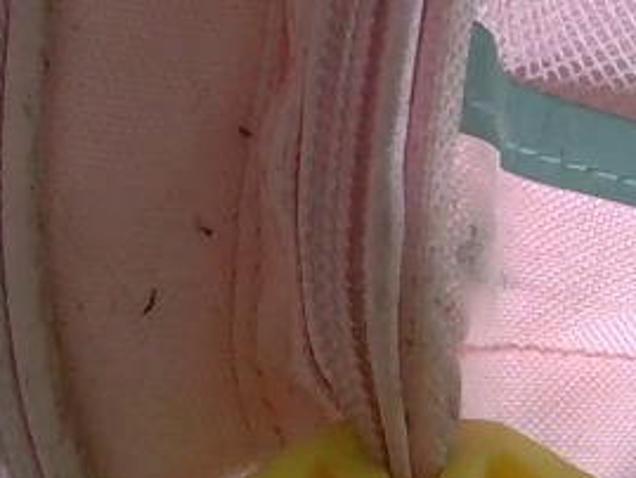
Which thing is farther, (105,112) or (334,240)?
(105,112)

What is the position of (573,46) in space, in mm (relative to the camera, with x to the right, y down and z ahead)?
(33, -25, 118)

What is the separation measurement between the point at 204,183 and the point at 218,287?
0.48 inches

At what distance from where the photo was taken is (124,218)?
4.31 inches

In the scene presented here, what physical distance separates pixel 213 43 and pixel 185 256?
2.5 centimetres

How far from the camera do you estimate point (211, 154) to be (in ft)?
0.36

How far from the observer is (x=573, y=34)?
0.385 ft

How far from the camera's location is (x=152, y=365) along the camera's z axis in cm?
11.1

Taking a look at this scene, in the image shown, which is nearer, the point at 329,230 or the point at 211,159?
the point at 329,230

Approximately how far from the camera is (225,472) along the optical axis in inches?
4.35

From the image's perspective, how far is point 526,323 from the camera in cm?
12.3

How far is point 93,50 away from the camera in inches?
4.16

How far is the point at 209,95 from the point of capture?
0.11m

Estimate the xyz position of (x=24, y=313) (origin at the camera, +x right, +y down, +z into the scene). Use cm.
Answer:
(-3.1, 0.8, 10.5)

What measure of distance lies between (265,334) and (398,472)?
0.03m

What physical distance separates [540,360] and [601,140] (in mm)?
31

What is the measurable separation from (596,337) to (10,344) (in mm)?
76

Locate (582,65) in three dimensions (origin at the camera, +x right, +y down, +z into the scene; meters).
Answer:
(0.035, -0.023, 0.119)

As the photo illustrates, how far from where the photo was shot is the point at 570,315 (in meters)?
0.13
